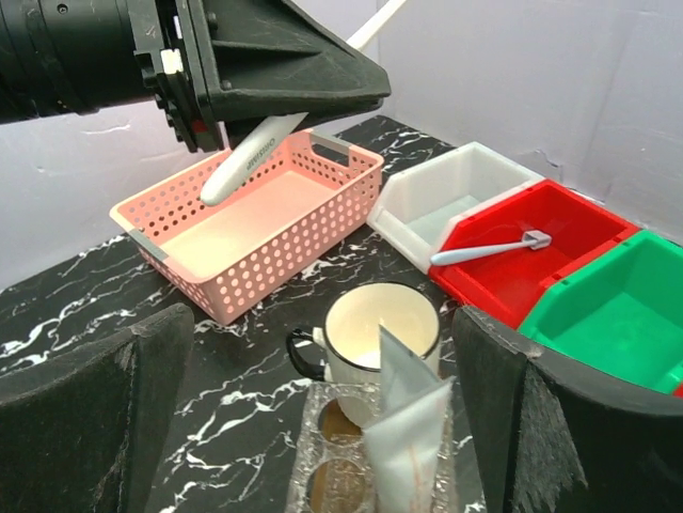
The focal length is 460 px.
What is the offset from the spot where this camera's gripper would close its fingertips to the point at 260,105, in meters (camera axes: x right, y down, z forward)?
(-0.026, -0.081, 0.040)

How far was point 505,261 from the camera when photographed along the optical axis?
54.9cm

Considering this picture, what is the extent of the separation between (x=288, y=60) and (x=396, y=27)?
0.654 m

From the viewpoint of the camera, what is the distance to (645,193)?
0.575m

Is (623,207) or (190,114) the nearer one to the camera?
(190,114)

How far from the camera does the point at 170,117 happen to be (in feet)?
0.650

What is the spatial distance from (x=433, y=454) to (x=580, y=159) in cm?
52.5

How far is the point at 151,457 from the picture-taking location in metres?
0.116

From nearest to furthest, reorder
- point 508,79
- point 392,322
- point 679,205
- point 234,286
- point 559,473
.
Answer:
point 559,473
point 392,322
point 234,286
point 679,205
point 508,79

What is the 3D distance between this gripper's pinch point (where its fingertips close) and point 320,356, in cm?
33.7

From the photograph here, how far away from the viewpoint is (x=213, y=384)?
0.462 m

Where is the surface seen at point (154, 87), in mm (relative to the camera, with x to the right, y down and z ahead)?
(-70, -63, 174)

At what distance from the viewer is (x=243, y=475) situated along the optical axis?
1.281ft

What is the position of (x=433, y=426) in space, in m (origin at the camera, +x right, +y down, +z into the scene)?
(0.046, 0.085, 0.229)

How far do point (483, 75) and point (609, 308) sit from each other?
385 mm

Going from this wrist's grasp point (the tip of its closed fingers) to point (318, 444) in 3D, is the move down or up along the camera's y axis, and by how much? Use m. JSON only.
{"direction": "down", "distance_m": 0.102}

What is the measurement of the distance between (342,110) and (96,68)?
0.337 ft

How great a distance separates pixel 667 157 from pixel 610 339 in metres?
0.245

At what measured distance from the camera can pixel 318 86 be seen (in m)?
0.199

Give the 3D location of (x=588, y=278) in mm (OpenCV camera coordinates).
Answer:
(229, 20, 425)

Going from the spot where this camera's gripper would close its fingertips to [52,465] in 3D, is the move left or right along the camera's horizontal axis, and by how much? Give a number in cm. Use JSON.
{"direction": "left", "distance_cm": 4.1}

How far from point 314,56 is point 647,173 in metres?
0.529

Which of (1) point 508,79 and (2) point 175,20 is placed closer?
(2) point 175,20

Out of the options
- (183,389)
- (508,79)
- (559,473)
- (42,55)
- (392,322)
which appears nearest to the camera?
(559,473)

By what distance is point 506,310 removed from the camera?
0.442 m

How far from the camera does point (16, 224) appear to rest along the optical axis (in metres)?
0.589

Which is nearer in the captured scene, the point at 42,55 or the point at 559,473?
the point at 559,473
